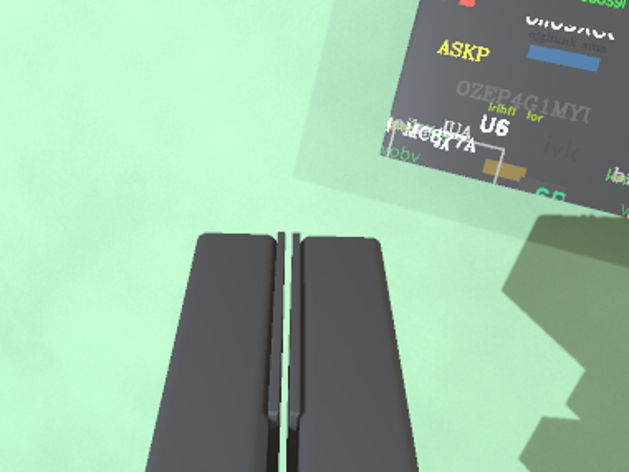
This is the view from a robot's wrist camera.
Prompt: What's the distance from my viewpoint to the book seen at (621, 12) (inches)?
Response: Roughly 6.4 in.

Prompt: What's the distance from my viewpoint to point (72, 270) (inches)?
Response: Roughly 8.7 in.

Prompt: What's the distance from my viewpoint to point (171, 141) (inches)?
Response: Roughly 8.1 in.

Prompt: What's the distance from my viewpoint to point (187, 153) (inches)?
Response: Roughly 8.1 in.

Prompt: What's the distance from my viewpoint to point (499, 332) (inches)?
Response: Roughly 7.7 in.

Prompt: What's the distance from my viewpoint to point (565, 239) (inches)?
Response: Roughly 7.4 in.

